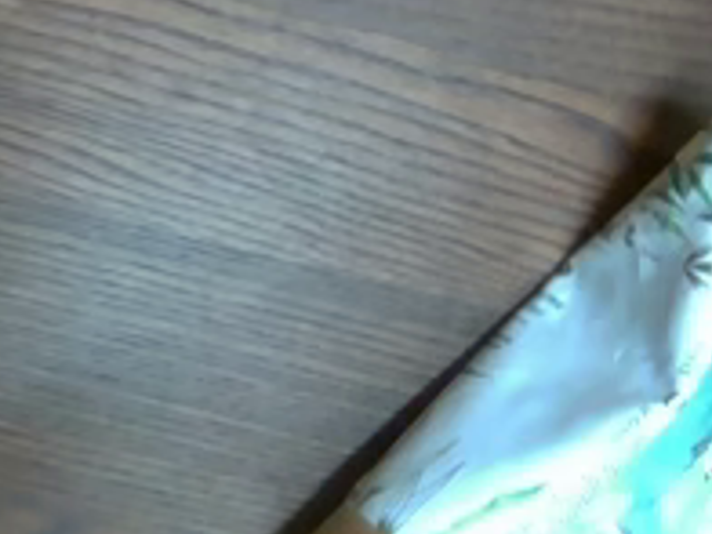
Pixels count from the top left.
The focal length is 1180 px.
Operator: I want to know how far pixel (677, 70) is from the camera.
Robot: 40.6 centimetres
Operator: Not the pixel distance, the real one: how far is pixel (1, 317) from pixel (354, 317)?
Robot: 10.8 centimetres
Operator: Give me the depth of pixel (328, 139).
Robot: 37.0 centimetres
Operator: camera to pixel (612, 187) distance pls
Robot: 39.9 centimetres
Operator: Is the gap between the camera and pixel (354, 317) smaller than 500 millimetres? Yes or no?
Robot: yes
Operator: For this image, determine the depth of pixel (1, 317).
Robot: 33.8 centimetres
